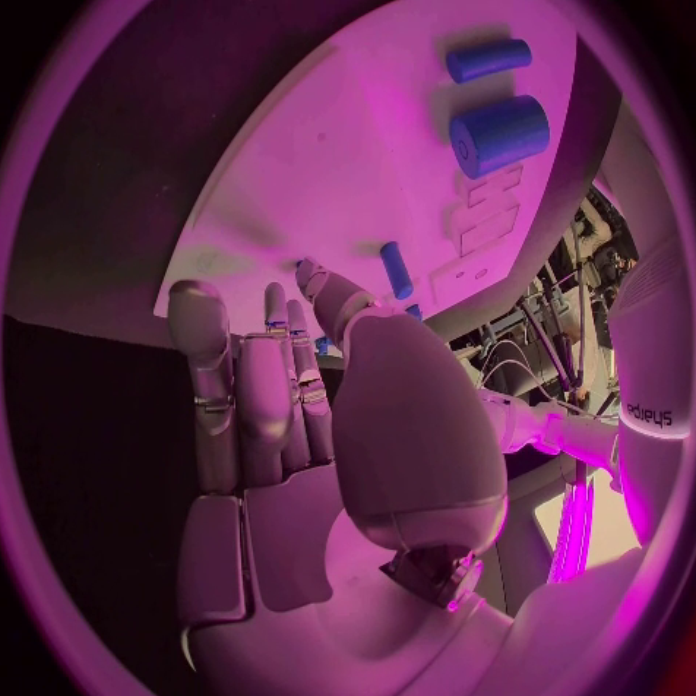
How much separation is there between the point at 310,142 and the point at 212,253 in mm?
98

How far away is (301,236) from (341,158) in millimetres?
57

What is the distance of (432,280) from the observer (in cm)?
24.6

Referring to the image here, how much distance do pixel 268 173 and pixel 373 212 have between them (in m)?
0.080

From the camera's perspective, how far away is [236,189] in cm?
9.0

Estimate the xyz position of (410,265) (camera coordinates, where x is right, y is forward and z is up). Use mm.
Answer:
(71, 210, 75)

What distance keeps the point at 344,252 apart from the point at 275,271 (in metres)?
0.062

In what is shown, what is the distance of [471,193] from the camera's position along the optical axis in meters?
0.119

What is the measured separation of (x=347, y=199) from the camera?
121 mm

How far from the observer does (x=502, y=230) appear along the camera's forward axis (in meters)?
0.150

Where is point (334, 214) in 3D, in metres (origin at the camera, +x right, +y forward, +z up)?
(-0.010, 0.129, 0.077)

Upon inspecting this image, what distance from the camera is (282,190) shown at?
102mm

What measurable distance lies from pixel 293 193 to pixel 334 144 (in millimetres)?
36

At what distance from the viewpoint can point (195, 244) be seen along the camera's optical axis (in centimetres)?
11.0

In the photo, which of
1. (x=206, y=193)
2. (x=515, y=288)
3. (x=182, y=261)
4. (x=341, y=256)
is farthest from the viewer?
(x=515, y=288)

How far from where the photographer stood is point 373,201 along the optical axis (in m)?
0.127

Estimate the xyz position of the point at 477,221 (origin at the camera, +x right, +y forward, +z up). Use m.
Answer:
(0.117, 0.141, 0.091)

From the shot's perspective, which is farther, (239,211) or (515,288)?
(515,288)

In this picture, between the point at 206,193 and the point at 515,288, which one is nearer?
the point at 206,193

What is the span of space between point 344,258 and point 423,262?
0.099 m

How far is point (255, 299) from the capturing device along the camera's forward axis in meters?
0.186

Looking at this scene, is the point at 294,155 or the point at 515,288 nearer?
the point at 294,155

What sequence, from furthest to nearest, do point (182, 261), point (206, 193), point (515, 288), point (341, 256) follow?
1. point (515, 288)
2. point (341, 256)
3. point (182, 261)
4. point (206, 193)
